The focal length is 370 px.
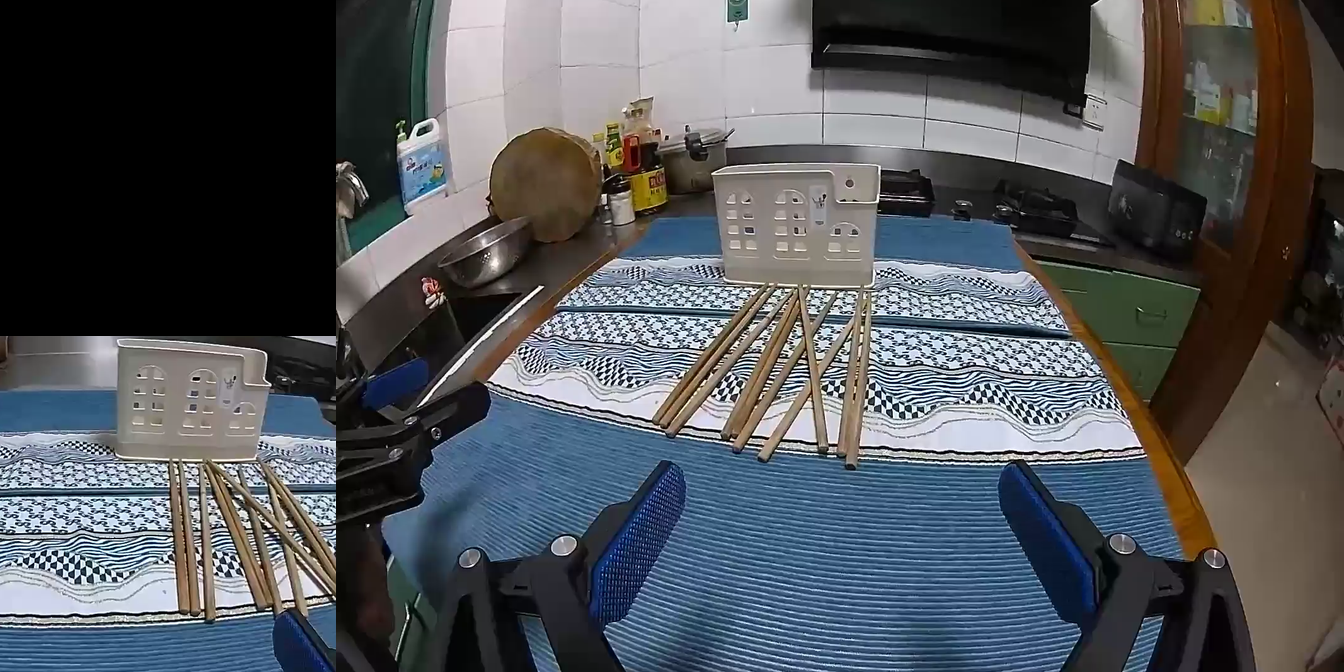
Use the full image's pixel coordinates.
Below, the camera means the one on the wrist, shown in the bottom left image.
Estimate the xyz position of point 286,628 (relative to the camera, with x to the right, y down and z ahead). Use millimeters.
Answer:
(36, 37, 104)

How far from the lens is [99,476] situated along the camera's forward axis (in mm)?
420

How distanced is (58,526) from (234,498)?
0.196m

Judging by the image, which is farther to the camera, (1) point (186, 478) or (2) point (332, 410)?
(2) point (332, 410)

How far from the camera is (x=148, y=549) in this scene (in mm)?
328

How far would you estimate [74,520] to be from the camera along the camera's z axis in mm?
350

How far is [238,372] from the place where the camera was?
1.396ft

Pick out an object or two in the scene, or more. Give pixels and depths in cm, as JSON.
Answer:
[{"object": "cream plastic utensil holder", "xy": [192, 398], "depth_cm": 43.3}]

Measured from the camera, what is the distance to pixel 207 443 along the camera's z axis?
0.471 m

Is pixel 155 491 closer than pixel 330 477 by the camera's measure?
Yes

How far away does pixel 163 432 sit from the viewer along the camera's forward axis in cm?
45.3

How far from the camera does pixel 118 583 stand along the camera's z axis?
11.43 inches

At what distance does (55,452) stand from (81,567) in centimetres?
21.6

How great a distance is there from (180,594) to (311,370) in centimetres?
107.7

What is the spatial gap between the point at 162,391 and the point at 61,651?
1.013 ft

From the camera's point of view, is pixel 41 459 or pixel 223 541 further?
pixel 41 459

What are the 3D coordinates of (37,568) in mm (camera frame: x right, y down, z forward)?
(-107, 54, 293)

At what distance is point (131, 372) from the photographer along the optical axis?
408 mm
